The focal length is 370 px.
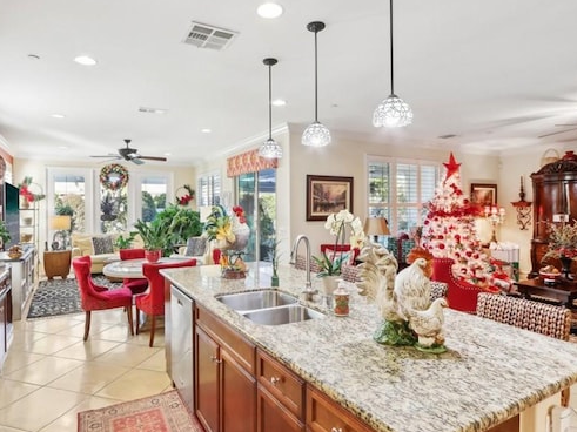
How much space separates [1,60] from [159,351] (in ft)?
9.75

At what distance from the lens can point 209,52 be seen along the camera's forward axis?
113 inches

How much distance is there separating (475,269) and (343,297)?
3.23m

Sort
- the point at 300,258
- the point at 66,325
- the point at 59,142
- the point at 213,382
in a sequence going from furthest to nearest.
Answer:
1. the point at 59,142
2. the point at 66,325
3. the point at 300,258
4. the point at 213,382

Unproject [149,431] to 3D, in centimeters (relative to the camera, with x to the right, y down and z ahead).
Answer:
(-93, 144, 244)

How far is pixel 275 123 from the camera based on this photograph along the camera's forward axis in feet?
17.6

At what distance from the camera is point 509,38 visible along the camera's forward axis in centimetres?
280

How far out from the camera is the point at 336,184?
236 inches

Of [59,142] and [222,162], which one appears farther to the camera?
[222,162]

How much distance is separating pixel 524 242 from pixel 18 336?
867 centimetres

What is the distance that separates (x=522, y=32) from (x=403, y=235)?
418 cm

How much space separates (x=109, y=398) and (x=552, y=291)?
4.71 m

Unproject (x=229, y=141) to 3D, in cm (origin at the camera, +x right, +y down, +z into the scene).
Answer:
(-109, -137, 679)

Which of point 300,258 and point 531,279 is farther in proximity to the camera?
point 531,279

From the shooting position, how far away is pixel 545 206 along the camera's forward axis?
272 inches

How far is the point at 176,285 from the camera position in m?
2.79

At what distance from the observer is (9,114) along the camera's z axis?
457 cm

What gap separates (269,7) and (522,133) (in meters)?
5.61

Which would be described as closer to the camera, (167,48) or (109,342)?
(167,48)

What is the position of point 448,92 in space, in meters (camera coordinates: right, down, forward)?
(1.70, -1.32, 4.05)

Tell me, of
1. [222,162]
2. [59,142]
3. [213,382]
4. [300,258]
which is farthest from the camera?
[222,162]

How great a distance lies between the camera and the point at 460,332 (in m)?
1.68

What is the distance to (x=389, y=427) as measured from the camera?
952mm
